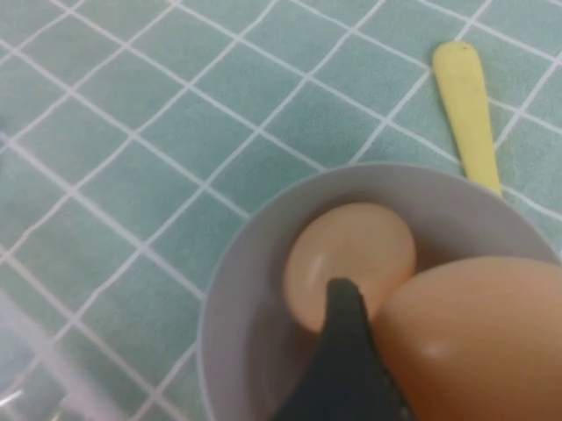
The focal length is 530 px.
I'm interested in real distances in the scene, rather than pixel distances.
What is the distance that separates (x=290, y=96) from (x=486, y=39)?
11.2 cm

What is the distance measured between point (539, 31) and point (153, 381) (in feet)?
0.883

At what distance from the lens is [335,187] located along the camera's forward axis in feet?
0.721

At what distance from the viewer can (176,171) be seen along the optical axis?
273 mm

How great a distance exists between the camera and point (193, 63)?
1.008ft

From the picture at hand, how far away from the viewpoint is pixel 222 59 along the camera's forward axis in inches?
12.07

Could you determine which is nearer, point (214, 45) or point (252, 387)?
point (252, 387)

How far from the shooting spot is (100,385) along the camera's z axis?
0.224 meters

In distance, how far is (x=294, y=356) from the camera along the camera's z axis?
0.219m

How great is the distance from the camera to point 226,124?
0.284 metres

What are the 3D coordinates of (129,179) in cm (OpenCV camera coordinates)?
(-7.4, -1.9, 27.3)

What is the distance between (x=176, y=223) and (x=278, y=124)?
0.247ft

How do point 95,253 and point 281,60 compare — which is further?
point 281,60

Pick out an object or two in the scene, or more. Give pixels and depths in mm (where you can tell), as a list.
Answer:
- smooth orange-tan egg (475, 338)
- yellow plastic handle (467, 103): 264 mm

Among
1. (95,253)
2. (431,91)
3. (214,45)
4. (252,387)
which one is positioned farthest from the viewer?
(214,45)

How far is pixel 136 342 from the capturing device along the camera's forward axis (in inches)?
9.11

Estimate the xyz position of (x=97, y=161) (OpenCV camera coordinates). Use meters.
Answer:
(-0.093, -0.029, 0.280)

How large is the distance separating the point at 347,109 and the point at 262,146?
0.163 ft
